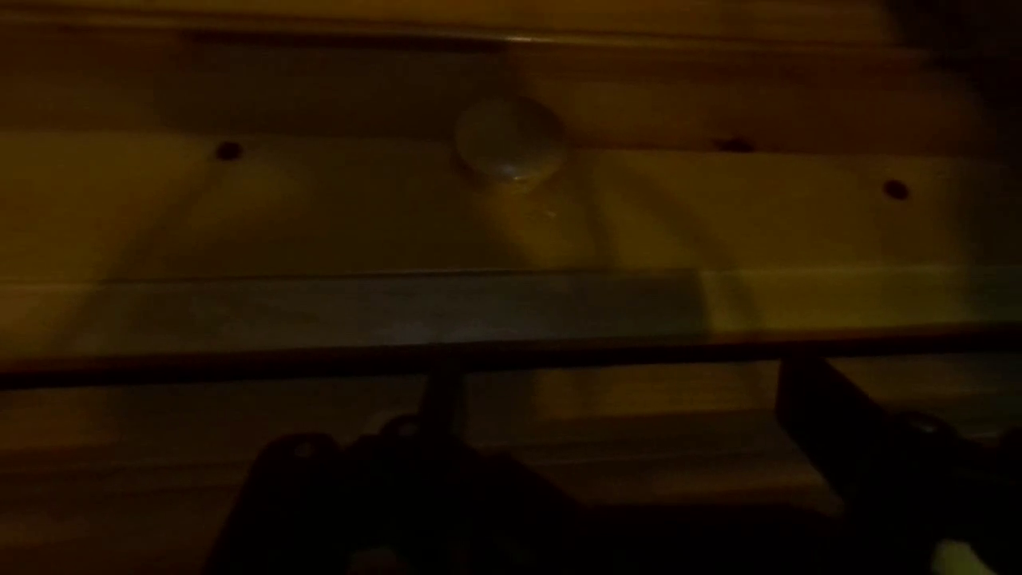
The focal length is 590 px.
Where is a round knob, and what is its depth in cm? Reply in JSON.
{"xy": [510, 142], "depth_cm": 23.1}
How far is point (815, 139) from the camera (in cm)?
27.2
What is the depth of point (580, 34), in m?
0.30
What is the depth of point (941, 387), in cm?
22.9
